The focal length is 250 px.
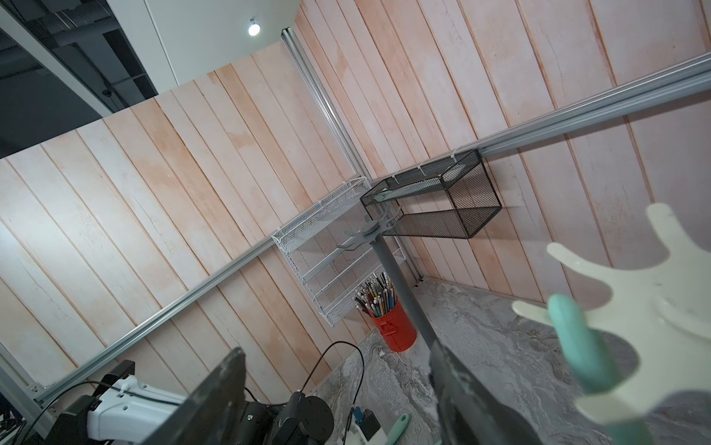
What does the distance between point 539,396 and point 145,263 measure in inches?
36.19

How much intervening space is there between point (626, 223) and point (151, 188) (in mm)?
1028

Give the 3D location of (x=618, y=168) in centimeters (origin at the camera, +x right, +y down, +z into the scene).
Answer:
(42.7, -7.3, 38.1)

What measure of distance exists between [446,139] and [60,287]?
3.264ft

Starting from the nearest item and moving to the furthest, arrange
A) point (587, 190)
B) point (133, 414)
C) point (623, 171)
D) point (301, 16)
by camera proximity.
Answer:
1. point (133, 414)
2. point (623, 171)
3. point (587, 190)
4. point (301, 16)

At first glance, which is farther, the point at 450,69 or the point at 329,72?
the point at 329,72

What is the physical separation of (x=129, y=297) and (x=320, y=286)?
510 mm

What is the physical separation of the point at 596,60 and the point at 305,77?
720 mm

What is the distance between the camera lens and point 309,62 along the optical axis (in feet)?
2.763

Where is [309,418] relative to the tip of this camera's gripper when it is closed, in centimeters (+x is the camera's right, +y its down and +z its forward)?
(-4.5, 20.8, 25.0)

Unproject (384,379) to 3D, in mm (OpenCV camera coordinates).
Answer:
(113, 390, 647)

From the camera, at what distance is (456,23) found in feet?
1.509

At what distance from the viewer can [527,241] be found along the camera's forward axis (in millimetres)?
562

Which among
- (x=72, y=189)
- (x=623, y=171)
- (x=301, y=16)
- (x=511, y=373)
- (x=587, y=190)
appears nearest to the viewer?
(x=623, y=171)

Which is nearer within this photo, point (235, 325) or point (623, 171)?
point (623, 171)

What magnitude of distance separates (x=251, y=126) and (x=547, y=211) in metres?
0.796

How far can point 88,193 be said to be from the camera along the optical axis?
63.2 cm

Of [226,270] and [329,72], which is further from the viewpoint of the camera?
[329,72]

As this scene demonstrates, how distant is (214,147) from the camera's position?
74.1 cm

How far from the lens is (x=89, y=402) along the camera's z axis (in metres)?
0.341

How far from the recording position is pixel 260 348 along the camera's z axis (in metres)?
0.759

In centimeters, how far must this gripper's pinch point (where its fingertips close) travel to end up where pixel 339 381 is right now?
75.4

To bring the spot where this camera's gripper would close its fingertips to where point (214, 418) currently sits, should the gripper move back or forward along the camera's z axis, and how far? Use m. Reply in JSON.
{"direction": "back", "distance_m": 0.033}

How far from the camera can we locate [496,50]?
1.424 feet

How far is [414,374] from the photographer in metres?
0.606

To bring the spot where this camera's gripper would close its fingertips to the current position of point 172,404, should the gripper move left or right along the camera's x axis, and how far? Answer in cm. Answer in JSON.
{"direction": "left", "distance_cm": 24.9}

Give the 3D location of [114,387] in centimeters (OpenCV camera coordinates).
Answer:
(-32.7, 22.7, 35.9)
